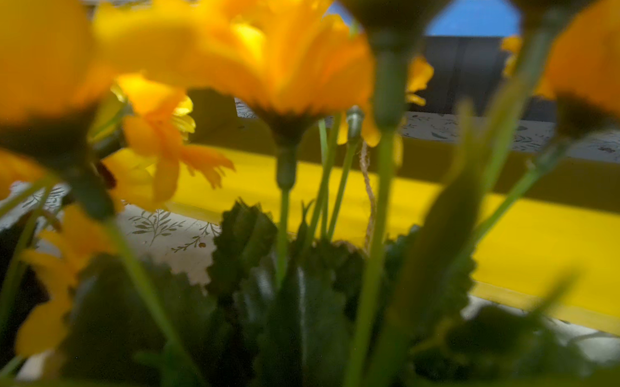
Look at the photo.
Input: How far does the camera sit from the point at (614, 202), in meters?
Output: 0.226
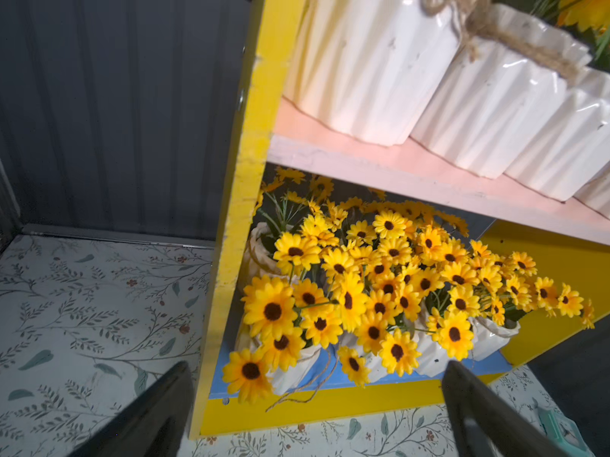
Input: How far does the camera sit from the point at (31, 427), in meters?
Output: 0.311
